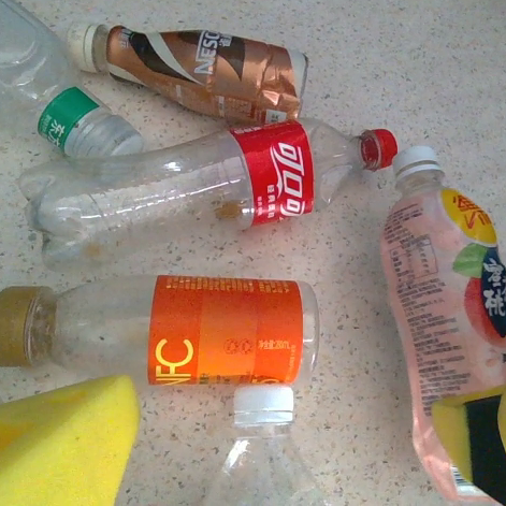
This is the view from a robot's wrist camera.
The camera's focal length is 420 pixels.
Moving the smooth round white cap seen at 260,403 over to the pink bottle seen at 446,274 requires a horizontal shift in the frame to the right.
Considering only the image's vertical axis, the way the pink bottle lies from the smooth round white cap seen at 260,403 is up.
